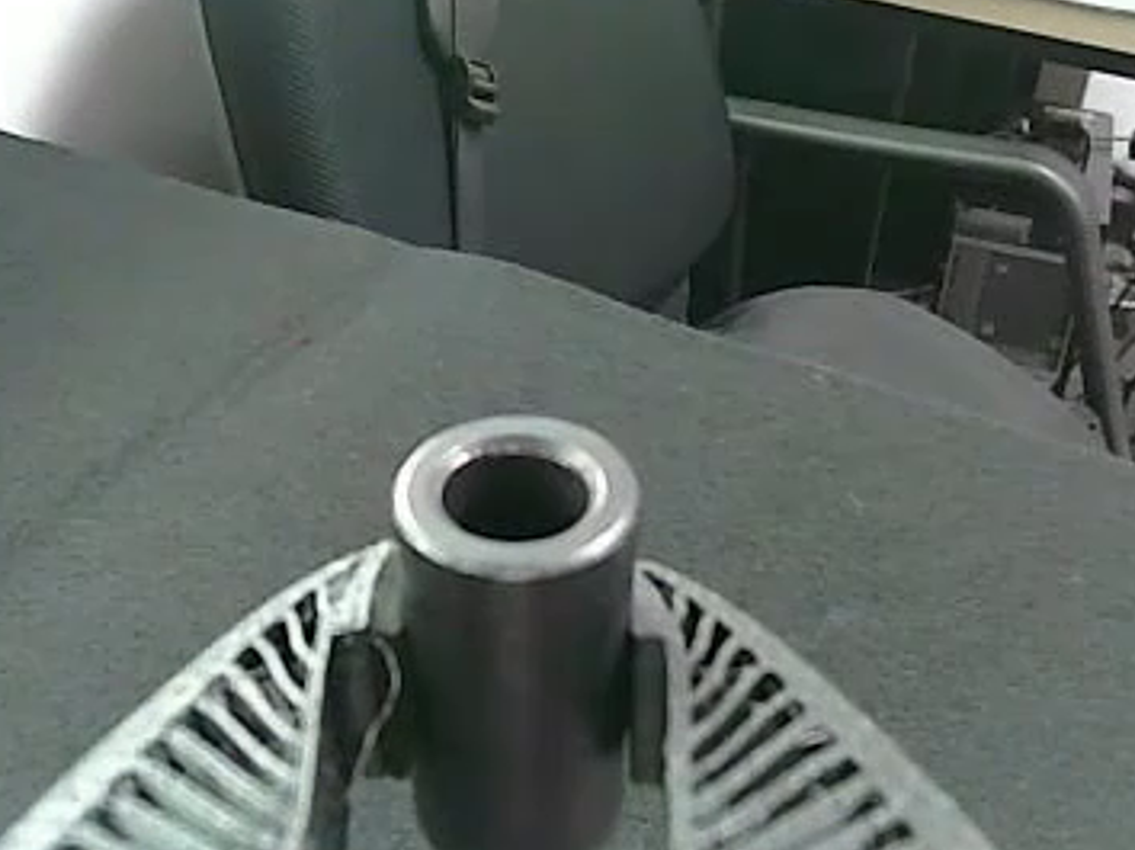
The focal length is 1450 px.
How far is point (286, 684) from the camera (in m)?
0.110
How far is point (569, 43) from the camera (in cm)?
106.5
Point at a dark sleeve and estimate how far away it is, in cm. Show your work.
Position in the image: (508, 800)
Opposite edges: (395, 644), (632, 650)
Size in the image = sqrt((632 - 395)**2 + (650 - 644)**2) = 237 px
Physical size ~ 2.0 cm
Distance = focal length * physical size / size in the image = 1450 * 2.0 / 237 = 12.2 cm
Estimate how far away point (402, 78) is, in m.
0.898
